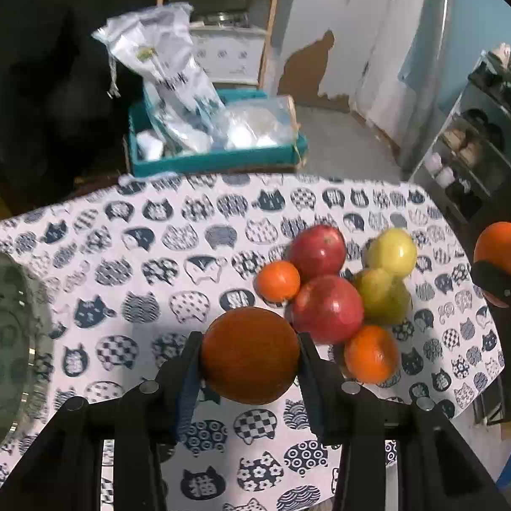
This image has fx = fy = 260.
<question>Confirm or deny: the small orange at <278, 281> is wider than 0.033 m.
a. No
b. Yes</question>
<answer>b.</answer>
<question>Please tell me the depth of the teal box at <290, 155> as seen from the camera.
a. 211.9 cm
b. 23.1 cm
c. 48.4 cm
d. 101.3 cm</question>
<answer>c.</answer>
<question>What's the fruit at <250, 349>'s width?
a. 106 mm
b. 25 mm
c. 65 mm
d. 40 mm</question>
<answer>d.</answer>
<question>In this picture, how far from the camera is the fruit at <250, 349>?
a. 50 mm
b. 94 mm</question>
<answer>b.</answer>
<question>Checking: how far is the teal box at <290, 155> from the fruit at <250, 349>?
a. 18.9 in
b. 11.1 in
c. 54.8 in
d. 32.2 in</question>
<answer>a.</answer>
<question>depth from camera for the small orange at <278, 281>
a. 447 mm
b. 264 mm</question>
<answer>b.</answer>
